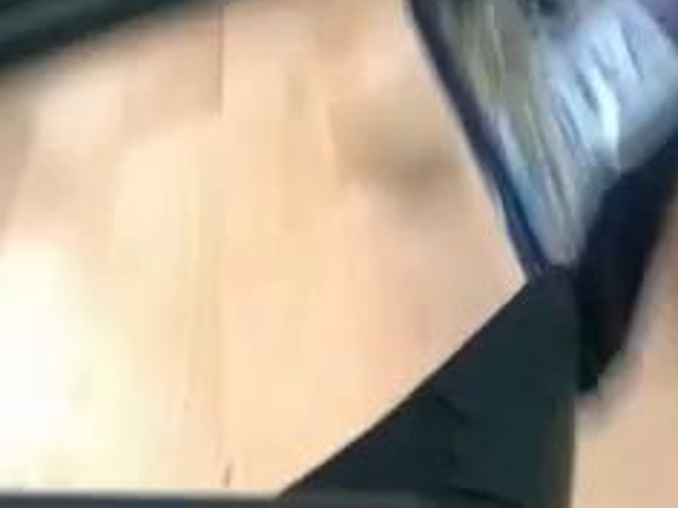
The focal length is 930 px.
(1) Quick one: depth of the spot at pixel 191,35? A rough figure will do.
Solution: About 484 millimetres.
(2) Could you tell me how far apart the spot at pixel 191,35 and the spot at pixel 544,443 really are? A rough figure will do.
Solution: About 433 millimetres.
(3) Please report the distance between the lens and the spot at pixel 395,391. A rough figure will do.
Solution: Approximately 285 millimetres.
(4) Work out how far the spot at pixel 544,443 is from the camera's viewpoint. A rough figure will do.
Solution: Somewhere near 79 millimetres.
(5) Give the depth of the spot at pixel 351,429 relative to the camera. A rough figure will do.
Solution: Roughly 282 millimetres from the viewpoint.
(6) For this image, determine the depth of the spot at pixel 285,397. A rough figure will do.
Solution: It's roughly 301 millimetres from the lens.
(7) The spot at pixel 498,231 vs the spot at pixel 673,489, which is nearer the lens?
Solution: The spot at pixel 673,489 is nearer.
